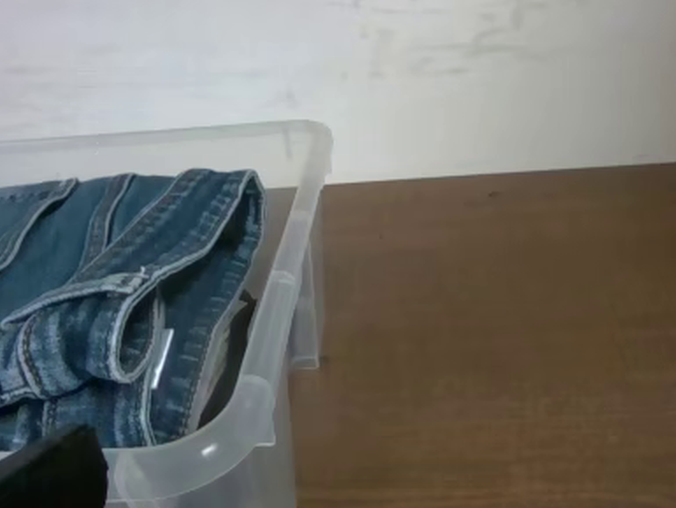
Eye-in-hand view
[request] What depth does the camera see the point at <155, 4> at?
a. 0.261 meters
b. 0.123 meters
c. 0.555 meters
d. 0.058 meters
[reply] c
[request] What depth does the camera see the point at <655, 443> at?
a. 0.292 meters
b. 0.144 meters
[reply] a
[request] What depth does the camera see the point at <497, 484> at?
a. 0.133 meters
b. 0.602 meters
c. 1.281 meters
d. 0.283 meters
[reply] d
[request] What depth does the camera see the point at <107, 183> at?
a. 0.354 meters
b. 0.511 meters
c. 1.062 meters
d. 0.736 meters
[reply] a
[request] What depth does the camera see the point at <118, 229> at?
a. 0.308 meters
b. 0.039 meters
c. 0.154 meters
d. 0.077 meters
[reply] a
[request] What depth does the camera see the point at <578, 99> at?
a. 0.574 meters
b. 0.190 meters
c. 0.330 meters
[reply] a
